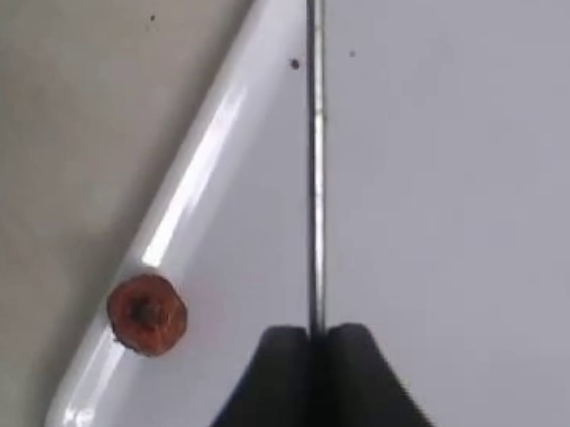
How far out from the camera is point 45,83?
1.022 feet

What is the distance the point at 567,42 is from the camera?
23.6 cm

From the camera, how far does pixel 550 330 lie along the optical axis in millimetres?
223

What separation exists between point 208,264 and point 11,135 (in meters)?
0.10

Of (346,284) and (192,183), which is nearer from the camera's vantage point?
(346,284)

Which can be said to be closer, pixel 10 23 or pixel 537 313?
pixel 537 313

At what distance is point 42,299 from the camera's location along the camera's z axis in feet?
0.96

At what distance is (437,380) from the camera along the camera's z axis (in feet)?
0.76

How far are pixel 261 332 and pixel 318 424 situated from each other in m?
0.15

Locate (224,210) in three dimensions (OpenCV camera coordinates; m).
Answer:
(-0.021, -0.001, 0.269)

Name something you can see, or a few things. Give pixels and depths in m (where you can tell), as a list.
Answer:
- skewer (311, 56)
- date (150, 316): 0.255 m
- tray (518, 291): 0.228 m

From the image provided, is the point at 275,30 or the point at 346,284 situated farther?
the point at 275,30

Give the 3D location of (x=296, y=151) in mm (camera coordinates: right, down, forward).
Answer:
(4, -21, 263)

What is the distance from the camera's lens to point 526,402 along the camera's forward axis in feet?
0.73

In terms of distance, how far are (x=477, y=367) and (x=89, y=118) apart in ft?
0.56

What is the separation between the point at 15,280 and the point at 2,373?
0.110 ft

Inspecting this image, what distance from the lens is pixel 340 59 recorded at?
26.3cm

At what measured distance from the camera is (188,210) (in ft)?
0.89
